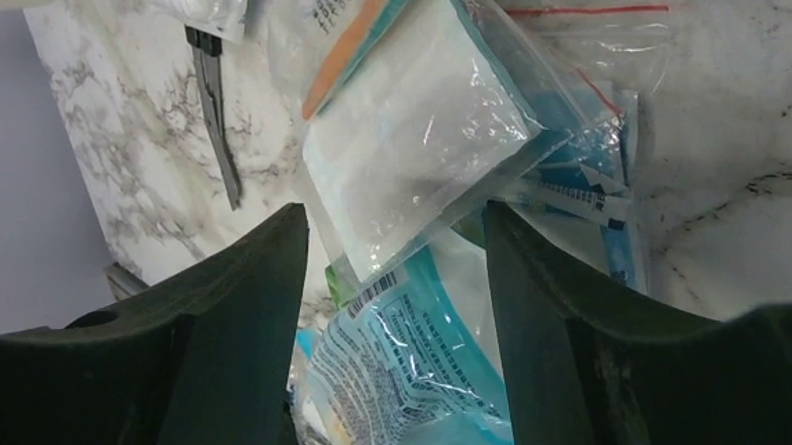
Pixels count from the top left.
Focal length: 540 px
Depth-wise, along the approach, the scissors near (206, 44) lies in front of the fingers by 13.6 cm.
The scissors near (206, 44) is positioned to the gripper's left.
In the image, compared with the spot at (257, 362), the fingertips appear higher.
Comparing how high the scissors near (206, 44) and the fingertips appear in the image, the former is higher.
